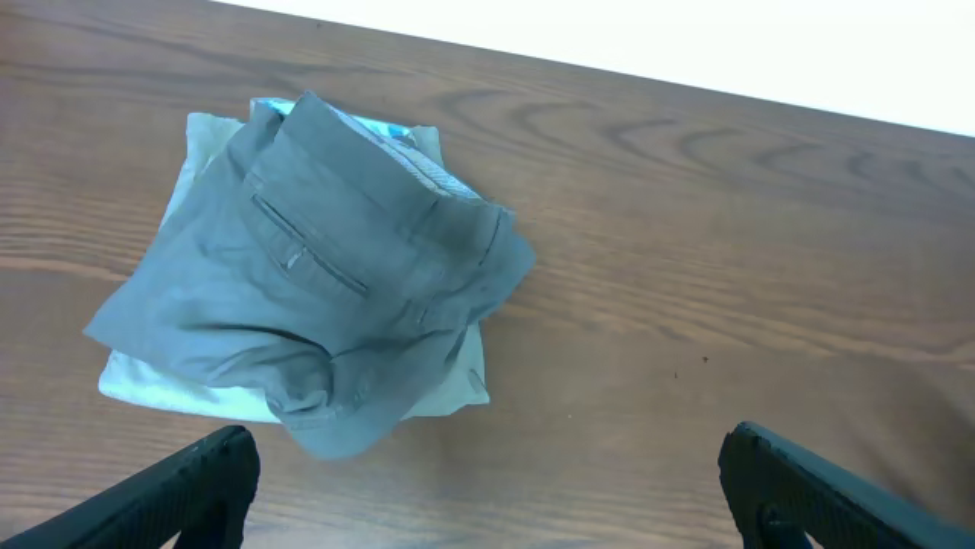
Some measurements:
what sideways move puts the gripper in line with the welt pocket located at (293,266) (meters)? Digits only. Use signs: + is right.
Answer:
-0.153
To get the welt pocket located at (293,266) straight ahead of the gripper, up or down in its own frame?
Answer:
down
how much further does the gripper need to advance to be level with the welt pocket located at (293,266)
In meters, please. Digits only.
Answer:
0.274
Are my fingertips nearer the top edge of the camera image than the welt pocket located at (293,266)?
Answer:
no
